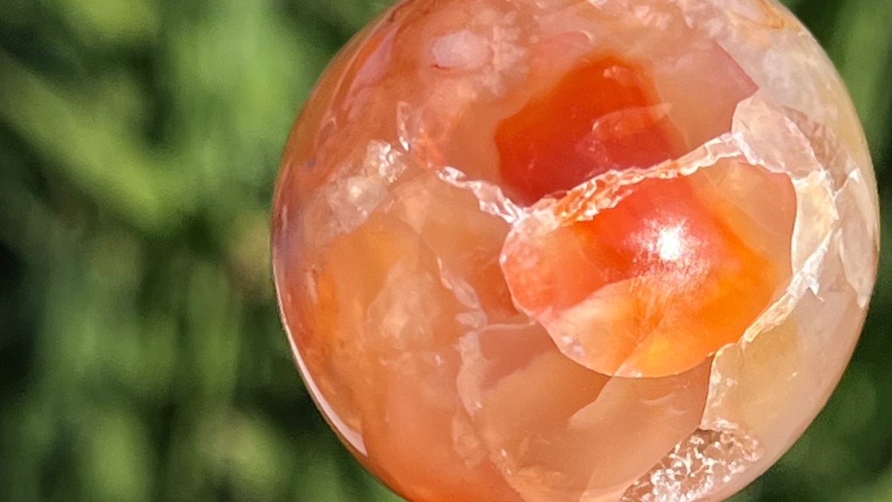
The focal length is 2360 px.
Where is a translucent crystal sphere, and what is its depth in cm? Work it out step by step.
Pixel: (578, 243)
Opposite edges: (303, 370), (856, 117)
Apparent span = √((856 - 303)² + (370 - 117)²) = 608 px
True span ≈ 3.0 cm
Distance from the camera = focal length × true span / apparent span = 2360 × 3.0 / 608 = 11.6 cm
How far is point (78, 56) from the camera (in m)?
0.157
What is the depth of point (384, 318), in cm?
11.6
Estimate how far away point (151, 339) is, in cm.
15.9
